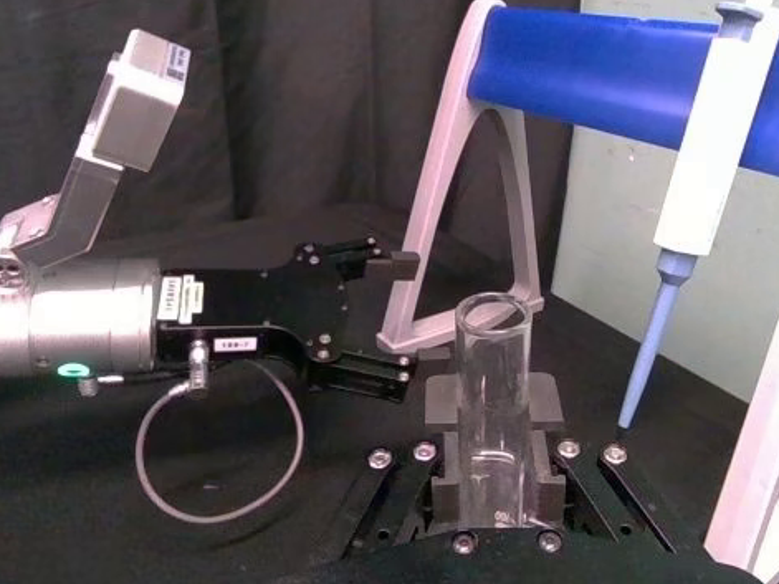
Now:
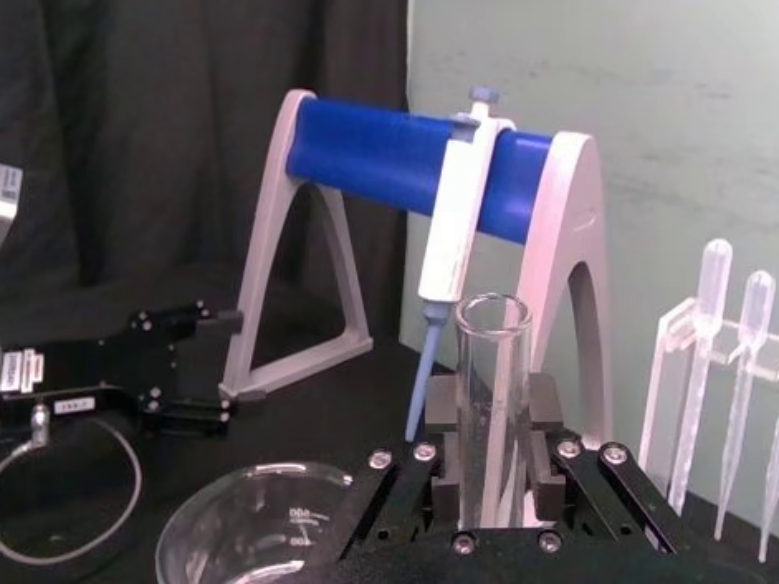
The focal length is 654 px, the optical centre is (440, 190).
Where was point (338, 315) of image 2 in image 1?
[503, 268]
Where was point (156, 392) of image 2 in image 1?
[325, 339]
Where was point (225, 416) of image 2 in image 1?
[404, 375]
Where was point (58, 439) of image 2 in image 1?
[216, 382]
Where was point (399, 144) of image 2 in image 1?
[624, 55]
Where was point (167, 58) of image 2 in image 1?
out of view
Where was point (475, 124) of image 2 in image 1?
[756, 17]
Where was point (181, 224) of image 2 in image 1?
[333, 161]
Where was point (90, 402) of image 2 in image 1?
[252, 343]
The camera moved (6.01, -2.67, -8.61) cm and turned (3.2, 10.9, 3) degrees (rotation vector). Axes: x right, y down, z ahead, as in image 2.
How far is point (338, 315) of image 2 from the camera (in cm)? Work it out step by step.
Same point in image 1: (503, 268)
Lens distortion: small
Corrected for the turn = (503, 268) rotated by (-3.2, -10.9, -3) degrees = (383, 305)
Disparity in x = 383 - 338 = 45 px
Pixels from centre = 383 - 440 = -57 px
Depth = (focal length · move right - pixels from centre · move ahead) / disparity = (654 · 6.01 - (-57) · (-8.61)) / 45 = (3930.54 - 490.77) / 45 = 3439.77 / 45 = 76.4 cm
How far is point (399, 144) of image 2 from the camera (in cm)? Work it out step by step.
Same point in image 1: (624, 55)
Lens distortion: small
Corrected for the turn = (624, 55) rotated by (-3.2, -10.9, -3) degrees = (488, 91)
Disparity in x = 488 - 399 = 89 px
Pixels from centre = 488 - 440 = 48 px
Depth = (focal length · move right - pixels from centre · move ahead) / disparity = (654 · 6.01 - 48 · (-8.61)) / 89 = (3930.54 - (-413.28)) / 89 = 4343.82 / 89 = 48.8 cm
